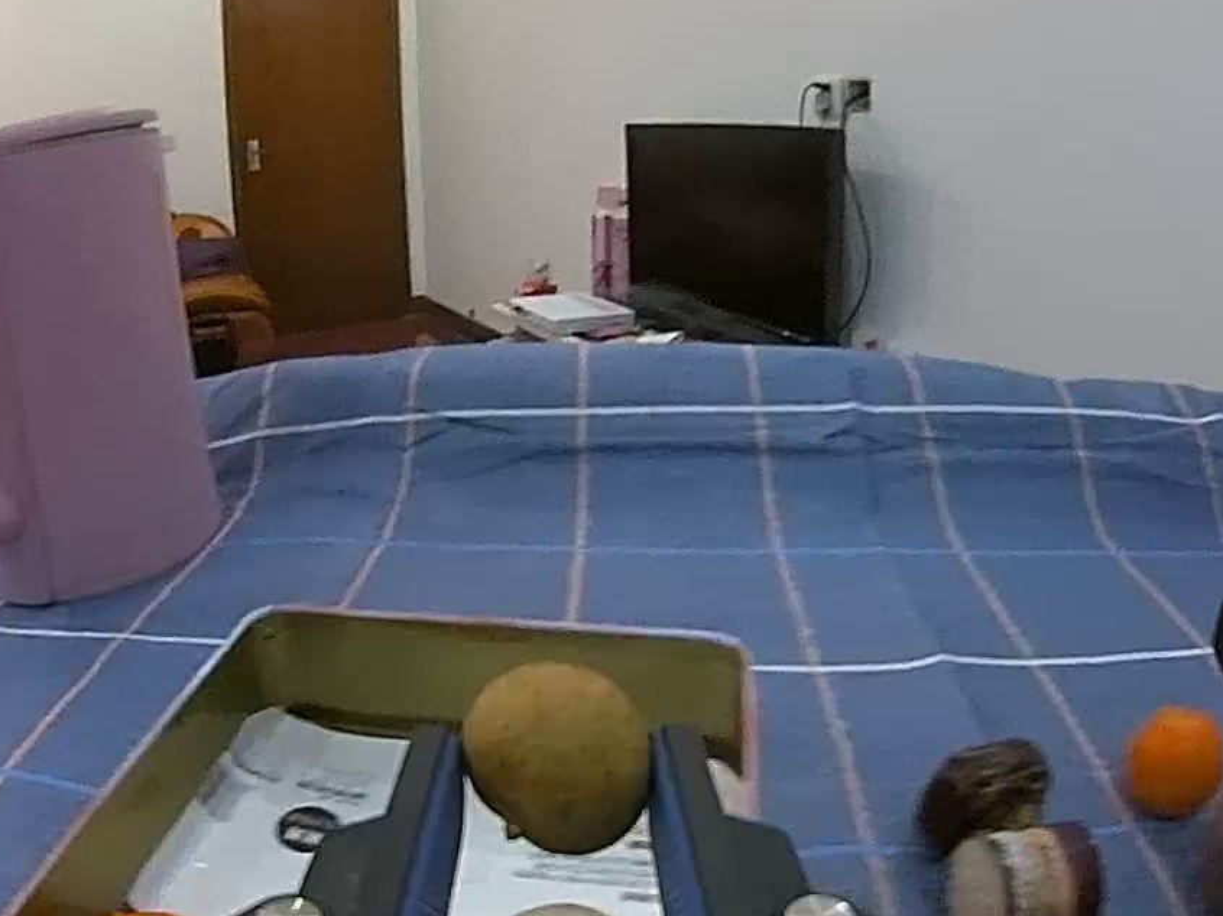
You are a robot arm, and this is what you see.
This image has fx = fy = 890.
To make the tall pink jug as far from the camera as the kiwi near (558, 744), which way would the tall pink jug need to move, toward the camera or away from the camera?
Toward the camera
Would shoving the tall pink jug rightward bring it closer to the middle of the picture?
Yes
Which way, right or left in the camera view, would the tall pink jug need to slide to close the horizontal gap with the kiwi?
Right
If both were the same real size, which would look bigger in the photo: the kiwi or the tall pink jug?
The kiwi
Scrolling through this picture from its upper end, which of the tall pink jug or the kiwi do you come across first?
The tall pink jug
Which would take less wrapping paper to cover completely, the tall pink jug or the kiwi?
The kiwi
